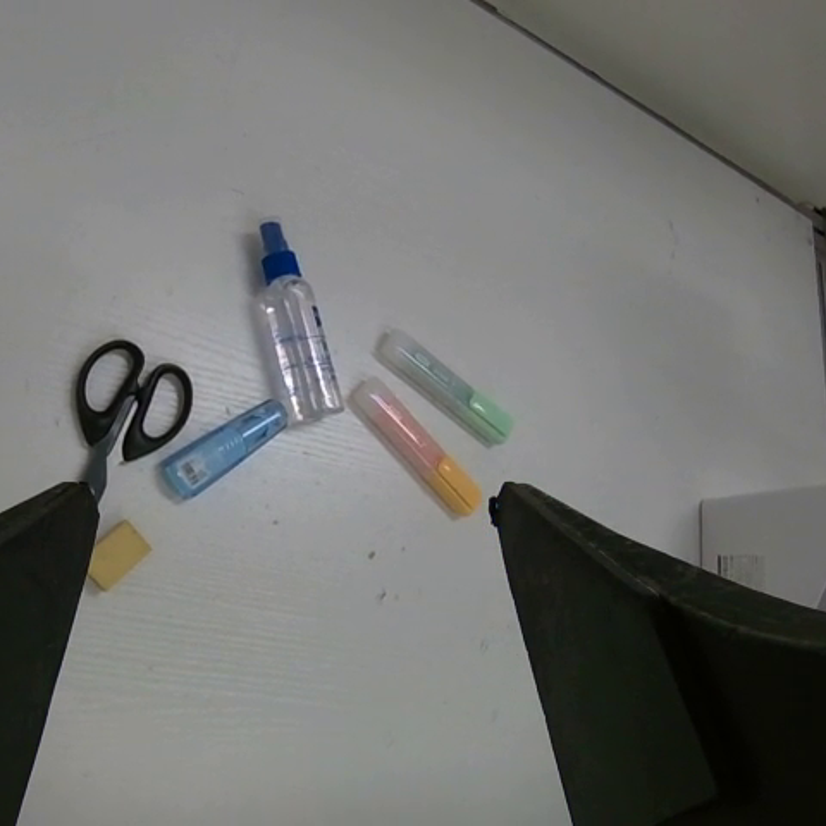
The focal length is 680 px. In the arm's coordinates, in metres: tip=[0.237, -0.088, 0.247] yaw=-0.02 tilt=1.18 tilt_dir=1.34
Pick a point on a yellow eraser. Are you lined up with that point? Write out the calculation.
Yellow eraser: pixel (123, 546)
Going straight down, the gripper lands at: (110, 550)
Offset right in the picture ≈ 0.007 m
Offset up in the picture ≈ 0.002 m
Picture right, in the arm's axes = (cos(yaw), sin(yaw)) = (cos(-0.02), sin(-0.02)) = (1.000, -0.020)
Picture up, in the arm's axes = (-sin(yaw), cos(yaw)) = (0.020, 1.000)
Move = offset right × picture right + offset up × picture up = 0.007 × (1.000, -0.020) + 0.002 × (0.020, 1.000) = (0.007, 0.002) m
New position = tip + move = (0.237, -0.088) + (0.007, 0.002) = (0.244, -0.086) m
Distance to move = √(0.007² + 0.002²) = 0.007 m
Lined up (within 0.02 m)? 0.007 < 0.02, so yes
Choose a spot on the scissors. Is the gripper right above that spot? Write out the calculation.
Scissors: pixel (100, 425)
Going straight down, the gripper lands at: (110, 550)
Offset right in the picture ≈ -0.009 m
Offset up in the picture ≈ 0.067 m
Picture right, in the arm's axes = (cos(yaw), sin(yaw)) = (cos(-0.02), sin(-0.02)) = (1.000, -0.020)
Picture up, in the arm's axes = (-sin(yaw), cos(yaw)) = (0.020, 1.000)
Move = offset right × picture right + offset up × picture up = -0.009 × (1.000, -0.020) + 0.067 × (0.020, 1.000) = (-0.008, 0.067) m
New position = tip + move = (0.237, -0.088) + (-0.008, 0.067) = (0.229, -0.021) m
Distance to move = √((-0.008)² + 0.067²) = 0.067 m
Lined up (within 0.02 m)? 0.067 ≥ 0.02, so no
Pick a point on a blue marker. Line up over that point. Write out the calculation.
Blue marker: pixel (226, 446)
Going straight down, the gripper lands at: (110, 550)
Offset right in the picture ≈ 0.061 m
Offset up in the picture ≈ 0.060 m
Picture right, in the arm's axes = (cos(yaw), sin(yaw)) = (cos(-0.02), sin(-0.02)) = (1.000, -0.020)
Picture up, in the arm's axes = (-sin(yaw), cos(yaw)) = (0.020, 1.000)
Move = offset right × picture right + offset up × picture up = 0.061 × (1.000, -0.020) + 0.060 × (0.020, 1.000) = (0.062, 0.059) m
New position = tip + move = (0.237, -0.088) + (0.062, 0.059) = (0.299, -0.029) m
Distance to move = √(0.062² + 0.059²) = 0.086 m
Already lined up (within 0.02 m)? 0.086 ≥ 0.02, so no
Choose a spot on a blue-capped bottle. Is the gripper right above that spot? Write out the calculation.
Blue-capped bottle: pixel (291, 331)
Going straight down, the gripper lands at: (110, 550)
Offset right in the picture ≈ 0.096 m
Offset up in the picture ≈ 0.133 m
Picture right, in the arm's axes = (cos(yaw), sin(yaw)) = (cos(-0.02), sin(-0.02)) = (1.000, -0.020)
Picture up, in the arm's axes = (-sin(yaw), cos(yaw)) = (0.020, 1.000)
Move = offset right × picture right + offset up × picture up = 0.096 × (1.000, -0.020) + 0.133 × (0.020, 1.000) = (0.099, 0.131) m
New position = tip + move = (0.237, -0.088) + (0.099, 0.131) = (0.336, 0.043) m
Distance to move = √(0.099² + 0.131²) = 0.164 m
Lined up (within 0.02 m)? 0.164 ≥ 0.02, so no
